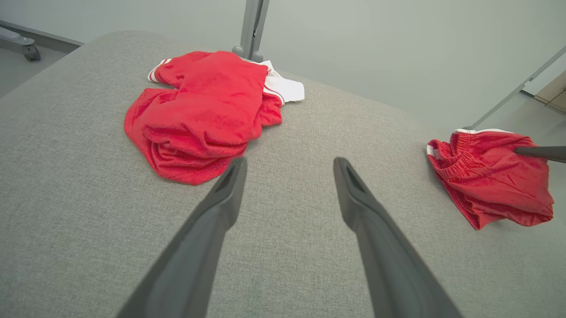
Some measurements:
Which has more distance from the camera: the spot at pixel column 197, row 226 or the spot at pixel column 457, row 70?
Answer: The spot at pixel column 457, row 70.
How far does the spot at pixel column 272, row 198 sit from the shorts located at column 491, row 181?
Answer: 32.4 cm.
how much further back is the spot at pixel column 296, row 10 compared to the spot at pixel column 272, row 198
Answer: 38.1 cm.
